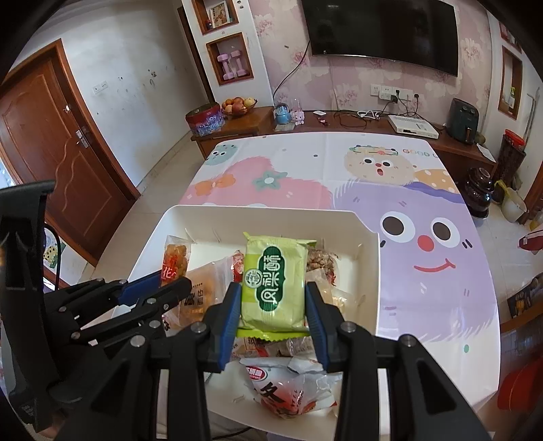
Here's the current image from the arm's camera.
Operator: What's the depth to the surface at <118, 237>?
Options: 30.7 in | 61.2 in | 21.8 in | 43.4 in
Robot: 61.2 in
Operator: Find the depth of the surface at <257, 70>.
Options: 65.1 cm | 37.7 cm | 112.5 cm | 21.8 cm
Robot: 112.5 cm
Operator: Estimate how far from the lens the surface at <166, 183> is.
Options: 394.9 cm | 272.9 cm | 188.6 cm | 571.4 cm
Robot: 188.6 cm
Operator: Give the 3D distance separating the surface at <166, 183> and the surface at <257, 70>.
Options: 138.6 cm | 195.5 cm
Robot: 138.6 cm
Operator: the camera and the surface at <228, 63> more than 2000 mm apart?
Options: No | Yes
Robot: No
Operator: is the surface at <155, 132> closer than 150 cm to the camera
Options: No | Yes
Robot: No
